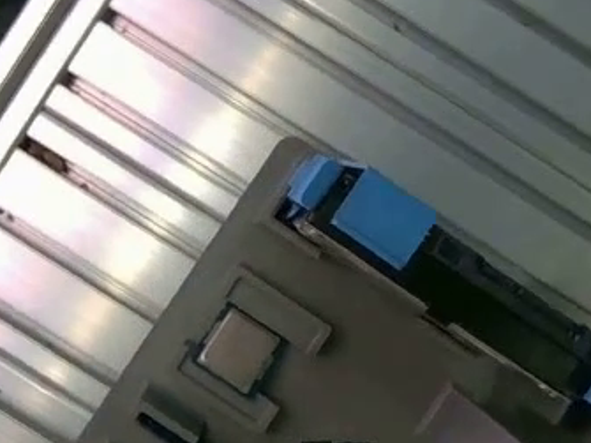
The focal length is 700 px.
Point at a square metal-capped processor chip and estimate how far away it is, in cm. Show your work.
Position in the image: (237, 350)
Endpoints: (210, 331), (267, 369)
Apparent size = sqrt((267 - 210)^2 + (369 - 331)^2) = 69 px
Physical size: about 3.4 cm
Depth = focal length * physical size / apparent size = 700 * 3.4 / 69 = 34.5 cm
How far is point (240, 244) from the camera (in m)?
0.361
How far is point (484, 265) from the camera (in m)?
0.215
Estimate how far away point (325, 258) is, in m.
0.360
